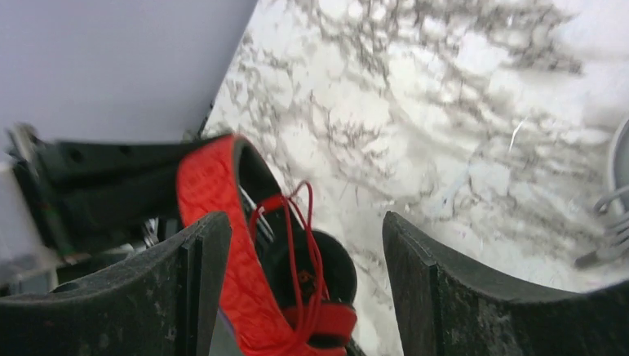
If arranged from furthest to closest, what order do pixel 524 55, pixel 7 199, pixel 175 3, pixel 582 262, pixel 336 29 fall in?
pixel 175 3 > pixel 336 29 > pixel 524 55 > pixel 582 262 > pixel 7 199

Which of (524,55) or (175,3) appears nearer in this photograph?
(524,55)

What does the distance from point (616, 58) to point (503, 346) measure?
0.356m

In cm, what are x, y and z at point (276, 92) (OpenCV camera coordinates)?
(-6.4, -14.6, 60.5)

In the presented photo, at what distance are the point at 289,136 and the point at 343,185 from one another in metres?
0.141

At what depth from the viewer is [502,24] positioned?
1.187 ft

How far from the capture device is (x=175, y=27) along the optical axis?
2.199 feet

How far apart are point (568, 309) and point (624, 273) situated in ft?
1.078

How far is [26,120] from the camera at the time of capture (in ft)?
2.033

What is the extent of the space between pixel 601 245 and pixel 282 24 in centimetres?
54.3

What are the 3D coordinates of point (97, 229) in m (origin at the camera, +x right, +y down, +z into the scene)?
(-0.117, 0.028, 0.191)

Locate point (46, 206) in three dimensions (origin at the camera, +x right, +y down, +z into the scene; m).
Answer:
(-0.137, 0.014, 0.181)

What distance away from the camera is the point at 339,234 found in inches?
18.95

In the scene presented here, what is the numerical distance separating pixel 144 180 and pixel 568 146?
0.348 metres

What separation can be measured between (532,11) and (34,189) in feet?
1.411

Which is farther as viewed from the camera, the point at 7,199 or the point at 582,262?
the point at 582,262

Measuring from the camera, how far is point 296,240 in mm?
320

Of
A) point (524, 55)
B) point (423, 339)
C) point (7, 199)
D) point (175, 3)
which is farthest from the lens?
point (175, 3)

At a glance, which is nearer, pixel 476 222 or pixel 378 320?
pixel 476 222

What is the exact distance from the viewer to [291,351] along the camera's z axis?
0.675 feet

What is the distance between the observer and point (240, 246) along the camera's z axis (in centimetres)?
19.1

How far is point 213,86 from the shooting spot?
0.781 metres

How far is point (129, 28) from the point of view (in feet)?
2.058
